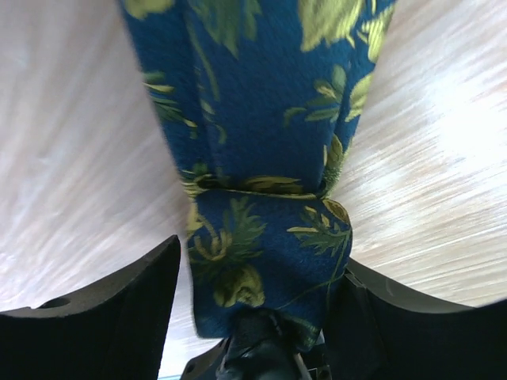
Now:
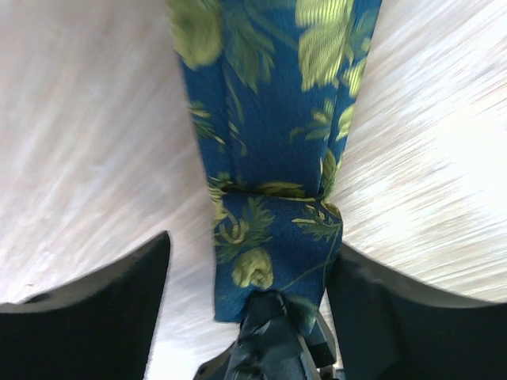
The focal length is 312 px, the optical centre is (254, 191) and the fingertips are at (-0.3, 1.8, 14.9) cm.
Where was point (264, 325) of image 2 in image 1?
[254, 348]
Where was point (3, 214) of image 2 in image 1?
out of view
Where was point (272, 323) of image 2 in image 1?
[263, 345]
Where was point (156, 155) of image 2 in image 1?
[113, 144]
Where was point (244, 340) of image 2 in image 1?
[231, 363]
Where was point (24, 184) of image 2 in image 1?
out of view
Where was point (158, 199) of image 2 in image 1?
[124, 195]
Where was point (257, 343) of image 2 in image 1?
[246, 369]
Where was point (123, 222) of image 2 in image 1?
[86, 221]
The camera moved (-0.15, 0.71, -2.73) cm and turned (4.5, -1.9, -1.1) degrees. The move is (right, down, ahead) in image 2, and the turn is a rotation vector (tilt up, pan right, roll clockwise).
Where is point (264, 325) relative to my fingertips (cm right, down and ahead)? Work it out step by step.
Same point in image 1: (254, 348)
Lens distortion: small
Without the rotation = (254, 348) rotated by (-4.5, 1.9, 1.1) degrees = (261, 380)
Disparity in y = 380 - 325 = 55 px
Pixels from centre = 380 - 191 = 189 px
Depth = (focal length · move down - pixels from centre · move ahead) / disparity = (312 · 0.71 - 189 · (-2.73)) / 55 = (221.52 - (-515.97)) / 55 = 737.49 / 55 = 13.4 cm
Right of the camera = (x - centre x) · depth / focal length = (264 - 254) · 13.4 / 312 = 0.4 cm
Down from the camera = (y - centre y) · depth / focal length = (325 - 191) · 13.4 / 312 = 5.8 cm
Offset = (right, down, depth) - fingertips = (0.4, 5.8, 13.4) - (-0.3, 1.8, 14.9) = (0.7, 4.0, -1.5) cm
If I closed now, would that point be between the fingertips? maybe
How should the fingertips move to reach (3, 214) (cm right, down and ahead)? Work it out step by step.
Same point in image 1: out of view, so can't triangulate
Estimated depth ≈ 18.3 cm
Right of the camera ≈ -14.9 cm
Down from the camera ≈ 1.4 cm
Offset = (right, down, depth) - fingertips = (-14.9, 1.4, 18.3) - (-0.3, 1.8, 14.9) = (-14.6, -0.4, 3.4) cm
If I closed now, would that point be between the fingertips? no
